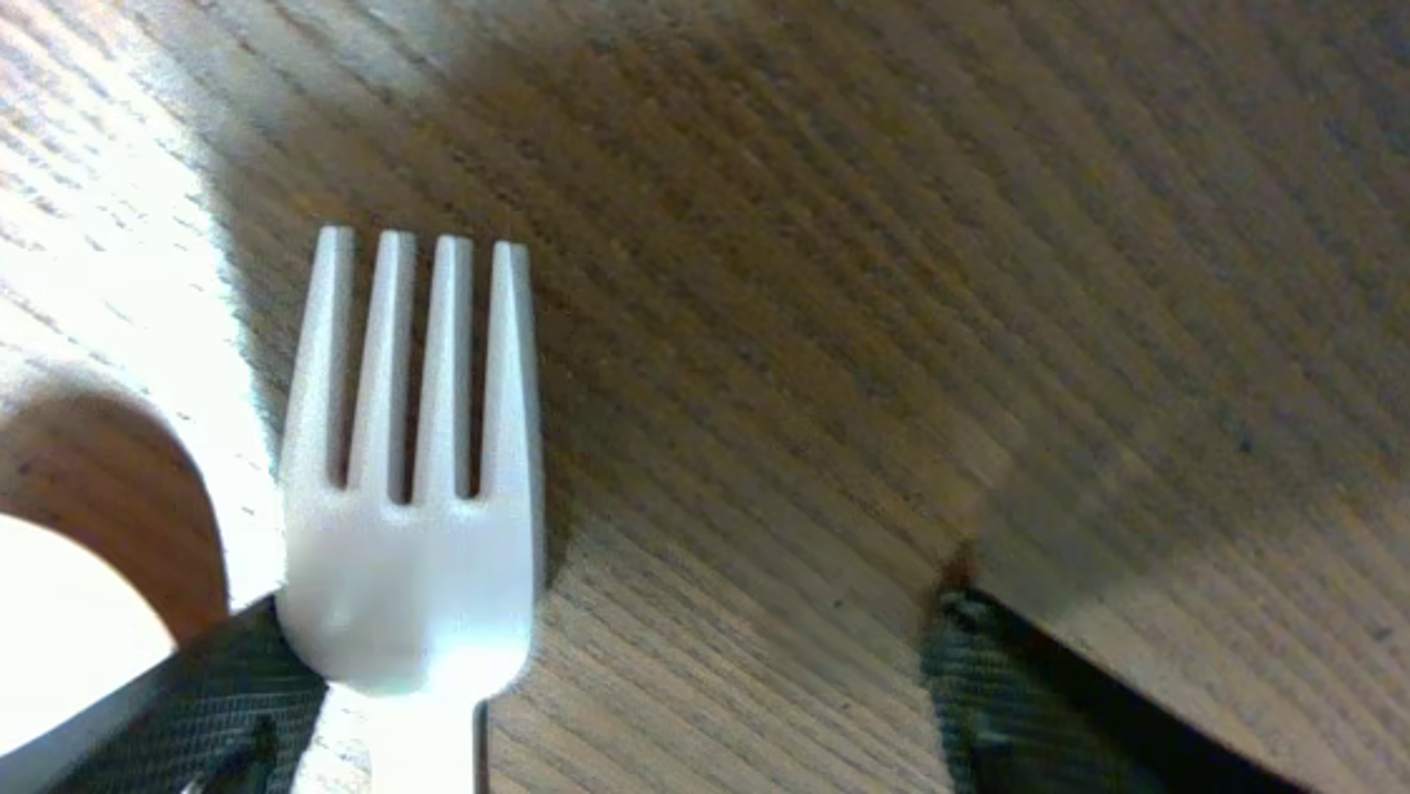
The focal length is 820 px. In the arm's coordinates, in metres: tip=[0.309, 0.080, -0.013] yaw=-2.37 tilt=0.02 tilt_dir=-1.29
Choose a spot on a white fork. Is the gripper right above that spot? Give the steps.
White fork: pixel (405, 596)
Going straight down, the gripper lands at: (610, 626)
Offset right in the picture ≈ -0.020 m
Offset up in the picture ≈ 0.017 m
Picture right, in the arm's axes = (cos(yaw), sin(yaw)) = (cos(-2.37), sin(-2.37)) = (-0.717, -0.697)
Picture up, in the arm's axes = (-sin(yaw), cos(yaw)) = (0.697, -0.717)
Move = offset right × picture right + offset up × picture up = -0.020 × (-0.717, -0.697) + 0.017 × (0.697, -0.717) = (0.026, 0.002) m
Goal = tip + move = (0.309, 0.080) + (0.026, 0.002) = (0.335, 0.082) m
Length of the move = √(0.026² + 0.002²) = 0.026 m
Lined up (within 0.02 m)? 0.026 ≥ 0.02, so no
